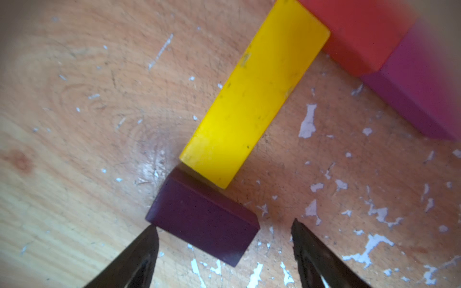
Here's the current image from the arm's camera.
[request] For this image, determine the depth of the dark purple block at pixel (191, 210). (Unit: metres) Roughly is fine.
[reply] 0.09
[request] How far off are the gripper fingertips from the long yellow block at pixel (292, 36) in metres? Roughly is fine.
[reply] 0.11
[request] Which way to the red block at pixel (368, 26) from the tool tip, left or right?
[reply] right
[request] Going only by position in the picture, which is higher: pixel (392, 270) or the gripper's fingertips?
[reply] The gripper's fingertips
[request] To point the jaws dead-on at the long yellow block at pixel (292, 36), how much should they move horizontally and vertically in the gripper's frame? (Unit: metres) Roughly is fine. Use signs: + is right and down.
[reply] (0.03, -0.10)
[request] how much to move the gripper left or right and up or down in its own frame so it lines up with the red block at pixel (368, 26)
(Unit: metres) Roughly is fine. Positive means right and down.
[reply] (0.07, -0.10)
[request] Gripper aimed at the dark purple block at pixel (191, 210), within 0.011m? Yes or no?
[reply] No
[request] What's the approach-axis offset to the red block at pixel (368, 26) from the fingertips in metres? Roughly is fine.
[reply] 0.03
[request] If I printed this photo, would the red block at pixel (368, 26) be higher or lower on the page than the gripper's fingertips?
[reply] Higher
